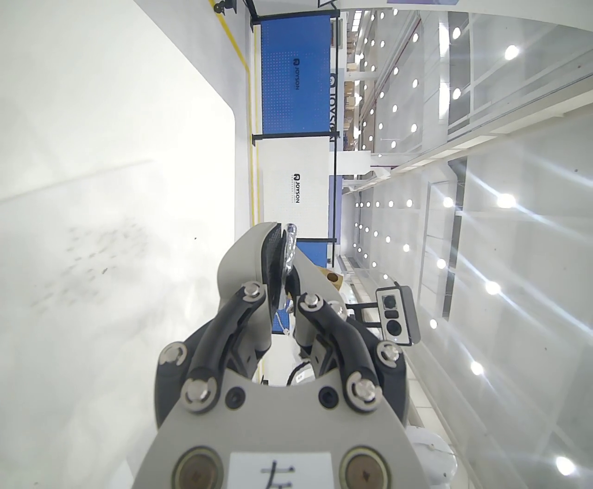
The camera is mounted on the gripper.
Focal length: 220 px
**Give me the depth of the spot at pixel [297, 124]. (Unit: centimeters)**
Approx. 283.4 cm.

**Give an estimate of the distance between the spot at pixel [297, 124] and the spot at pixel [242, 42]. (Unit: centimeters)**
Approx. 111.0 cm.

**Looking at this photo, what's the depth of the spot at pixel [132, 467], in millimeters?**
Approx. 289 mm.

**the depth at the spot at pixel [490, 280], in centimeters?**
Approx. 613.1 cm.

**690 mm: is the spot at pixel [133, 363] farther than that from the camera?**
No.

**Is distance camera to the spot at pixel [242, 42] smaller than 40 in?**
No.

